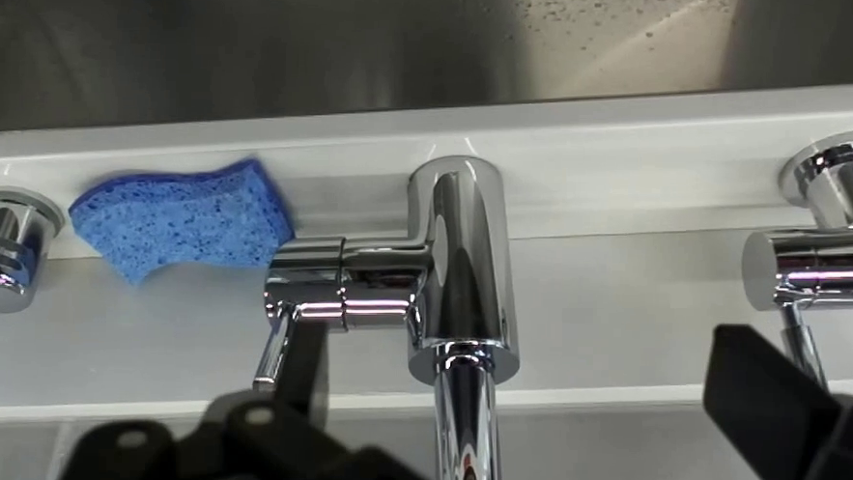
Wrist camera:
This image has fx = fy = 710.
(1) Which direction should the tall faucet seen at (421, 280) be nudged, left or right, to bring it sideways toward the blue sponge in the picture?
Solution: left
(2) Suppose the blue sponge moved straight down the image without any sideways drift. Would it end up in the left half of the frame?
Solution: yes
